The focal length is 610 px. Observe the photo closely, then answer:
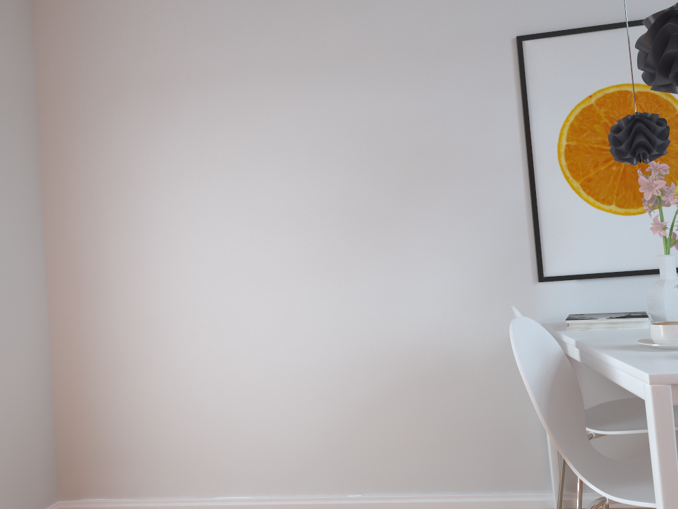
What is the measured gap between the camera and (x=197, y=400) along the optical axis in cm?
277

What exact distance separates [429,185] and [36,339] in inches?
76.1

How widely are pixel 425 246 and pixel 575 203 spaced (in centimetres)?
64

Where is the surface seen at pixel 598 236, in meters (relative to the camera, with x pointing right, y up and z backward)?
(1.08, 0.07, -2.55)

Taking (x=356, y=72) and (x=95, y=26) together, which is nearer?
(x=356, y=72)

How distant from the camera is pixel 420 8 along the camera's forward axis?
2.67 metres

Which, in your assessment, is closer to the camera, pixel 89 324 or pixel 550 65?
pixel 550 65

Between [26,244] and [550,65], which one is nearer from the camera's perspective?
[550,65]

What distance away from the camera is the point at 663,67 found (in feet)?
6.08

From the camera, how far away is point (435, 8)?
8.75ft

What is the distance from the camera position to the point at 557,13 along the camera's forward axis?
260cm

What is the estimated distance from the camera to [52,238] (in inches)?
114

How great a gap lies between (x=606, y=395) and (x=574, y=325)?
1.94ft

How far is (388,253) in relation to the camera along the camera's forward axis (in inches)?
105

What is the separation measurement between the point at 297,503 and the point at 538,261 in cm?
148

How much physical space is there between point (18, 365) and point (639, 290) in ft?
8.78

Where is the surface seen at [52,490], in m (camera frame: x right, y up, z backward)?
(-1.34, -1.11, -2.81)

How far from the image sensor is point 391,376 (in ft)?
8.71

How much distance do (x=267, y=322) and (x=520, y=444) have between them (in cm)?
120

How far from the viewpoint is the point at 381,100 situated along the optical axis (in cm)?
269

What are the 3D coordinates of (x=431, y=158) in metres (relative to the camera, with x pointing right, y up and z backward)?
(0.41, 0.42, -2.65)
